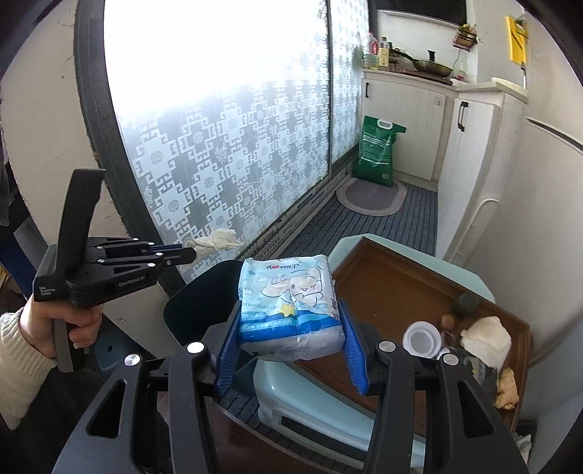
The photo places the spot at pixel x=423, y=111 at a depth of 974 mm.
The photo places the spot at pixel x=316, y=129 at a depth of 857 mm.
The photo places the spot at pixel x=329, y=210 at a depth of 1117 mm.
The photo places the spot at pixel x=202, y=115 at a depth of 403 mm.
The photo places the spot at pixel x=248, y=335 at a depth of 95 mm.
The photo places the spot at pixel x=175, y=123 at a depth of 356 mm.
